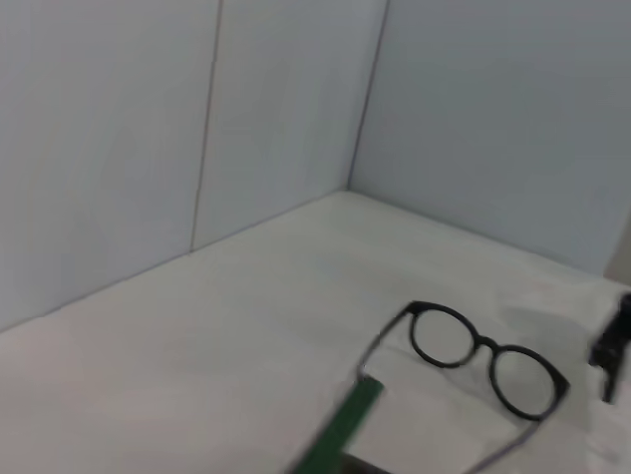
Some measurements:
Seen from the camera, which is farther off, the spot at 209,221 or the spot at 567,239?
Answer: The spot at 567,239
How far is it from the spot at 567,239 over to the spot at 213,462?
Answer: 64.1 cm
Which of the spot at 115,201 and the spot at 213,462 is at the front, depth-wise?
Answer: The spot at 213,462
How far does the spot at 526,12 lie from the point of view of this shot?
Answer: 79.9 cm
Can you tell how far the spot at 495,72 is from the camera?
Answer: 83.7 cm
